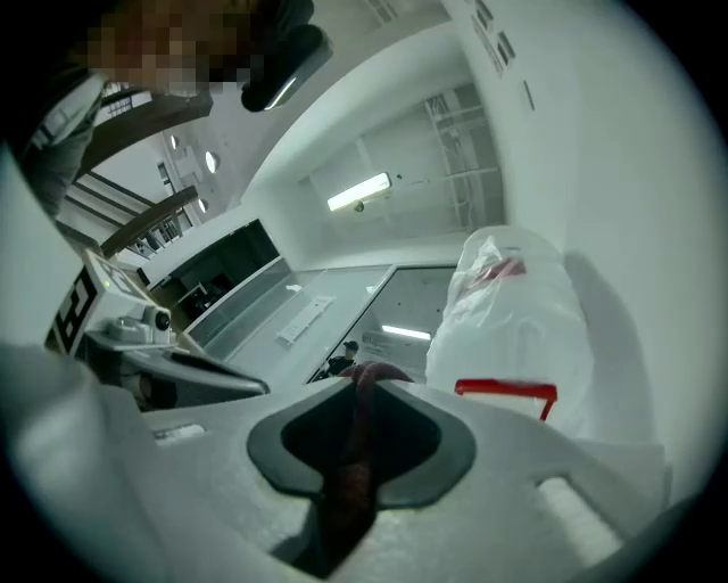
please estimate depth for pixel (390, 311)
Roughly 444cm
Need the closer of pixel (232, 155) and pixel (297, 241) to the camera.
Pixel (232, 155)
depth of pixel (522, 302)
Roughly 17cm
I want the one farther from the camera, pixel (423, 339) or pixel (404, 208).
Pixel (423, 339)
